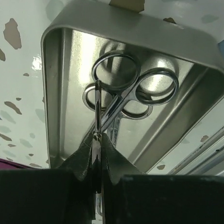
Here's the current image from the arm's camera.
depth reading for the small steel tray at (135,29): 8.5 centimeters
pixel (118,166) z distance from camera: 8.3 centimeters
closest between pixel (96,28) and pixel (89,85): pixel (96,28)
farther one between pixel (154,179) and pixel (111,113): pixel (111,113)
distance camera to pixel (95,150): 10.8 centimeters
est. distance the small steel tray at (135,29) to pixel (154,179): 7.1 centimeters
